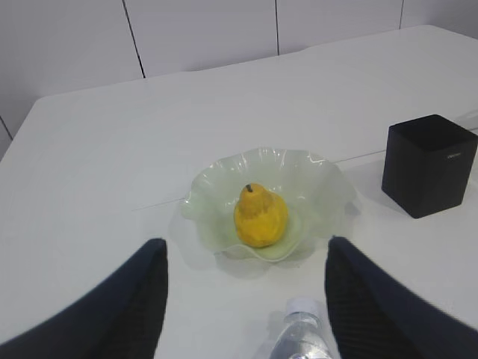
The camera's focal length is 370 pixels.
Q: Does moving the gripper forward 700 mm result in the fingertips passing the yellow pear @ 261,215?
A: Yep
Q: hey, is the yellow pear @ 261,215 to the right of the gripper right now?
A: Yep
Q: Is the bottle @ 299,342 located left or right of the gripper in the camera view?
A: right
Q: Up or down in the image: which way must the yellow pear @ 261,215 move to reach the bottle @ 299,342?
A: down
